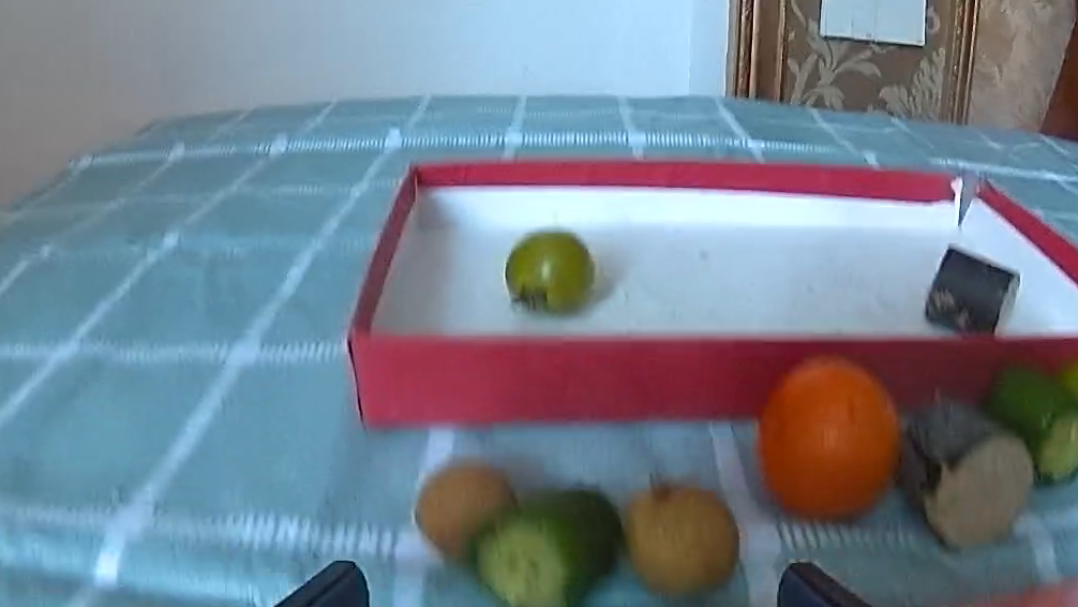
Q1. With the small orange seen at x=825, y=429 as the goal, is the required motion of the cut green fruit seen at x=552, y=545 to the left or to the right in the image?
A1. right

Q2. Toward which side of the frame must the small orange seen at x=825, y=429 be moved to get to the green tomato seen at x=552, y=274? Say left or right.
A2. left

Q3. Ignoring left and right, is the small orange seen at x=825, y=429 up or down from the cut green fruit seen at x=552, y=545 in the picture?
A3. up

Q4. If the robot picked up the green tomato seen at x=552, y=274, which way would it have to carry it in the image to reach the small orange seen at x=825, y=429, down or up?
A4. down

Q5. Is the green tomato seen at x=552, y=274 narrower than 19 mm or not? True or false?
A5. False

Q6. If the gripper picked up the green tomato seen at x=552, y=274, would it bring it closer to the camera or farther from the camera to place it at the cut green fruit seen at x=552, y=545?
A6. closer

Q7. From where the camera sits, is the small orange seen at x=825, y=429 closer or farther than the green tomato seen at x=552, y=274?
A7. closer

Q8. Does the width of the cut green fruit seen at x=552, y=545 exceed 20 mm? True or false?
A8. True

